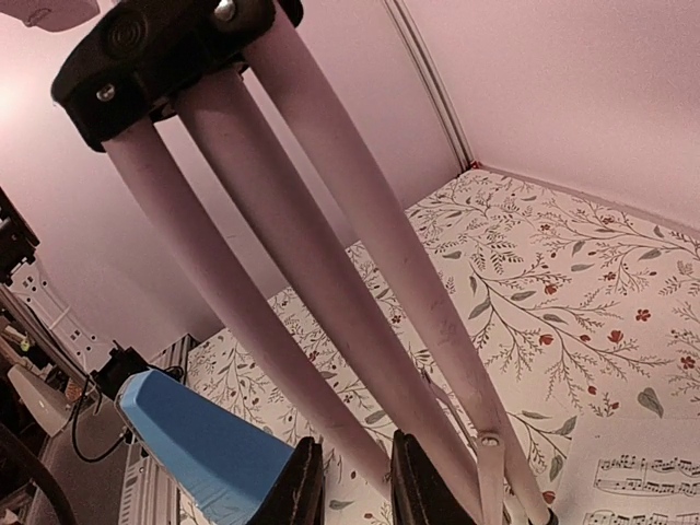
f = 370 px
1. Looking at this photo, what's the depth of pixel column 513, row 228? Answer in a sentence.
Pixel column 513, row 228 is at a depth of 515 millimeters.
2. Camera distance of pixel column 518, row 153? Answer in a sentence.
The picture puts pixel column 518, row 153 at a depth of 626 millimeters.
3. Guess how far pixel column 187, row 464 is from the lens. Answer in a sentence.
The estimated depth of pixel column 187, row 464 from the camera is 246 millimeters.
4. What's the range from the camera to pixel column 261, row 254? Answer in a sentence.
The distance from the camera to pixel column 261, row 254 is 736 millimeters.
5. I want to know how far pixel column 608, row 248 is from the camera. Answer in a sentence.
The distance between the camera and pixel column 608, row 248 comes out to 383 millimeters.
6. What's the depth of pixel column 561, row 263 in this frame? Answer in a sentence.
In this image, the depth of pixel column 561, row 263 is roughly 410 millimeters.
